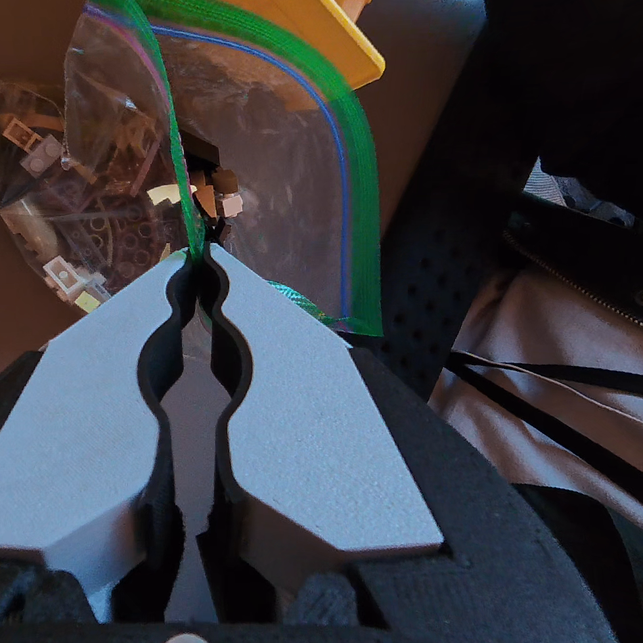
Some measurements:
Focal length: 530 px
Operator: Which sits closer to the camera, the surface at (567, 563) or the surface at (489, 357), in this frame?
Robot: Between the surface at (567, 563) and the surface at (489, 357), the one closer to the camera is the surface at (567, 563).
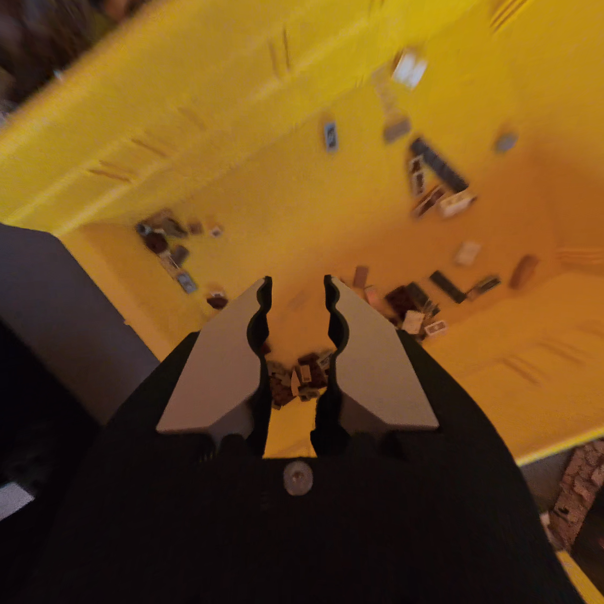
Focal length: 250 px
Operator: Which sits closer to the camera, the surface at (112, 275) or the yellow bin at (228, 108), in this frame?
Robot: Between the surface at (112, 275) and the yellow bin at (228, 108), the one closer to the camera is the yellow bin at (228, 108).
